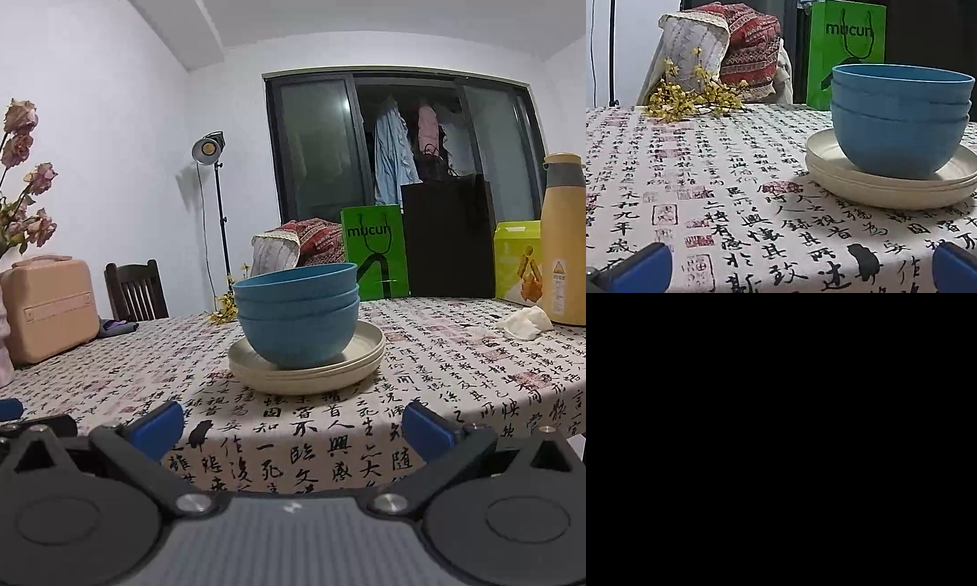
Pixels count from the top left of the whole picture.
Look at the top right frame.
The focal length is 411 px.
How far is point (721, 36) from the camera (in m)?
1.38
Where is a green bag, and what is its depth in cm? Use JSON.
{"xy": [847, 50], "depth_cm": 99.0}
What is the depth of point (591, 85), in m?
2.00
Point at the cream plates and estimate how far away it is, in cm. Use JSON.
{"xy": [895, 183], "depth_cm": 36.6}
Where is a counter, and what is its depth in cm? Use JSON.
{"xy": [600, 197], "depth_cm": 37.9}
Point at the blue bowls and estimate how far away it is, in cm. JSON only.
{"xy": [901, 123], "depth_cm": 36.6}
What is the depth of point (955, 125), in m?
0.38
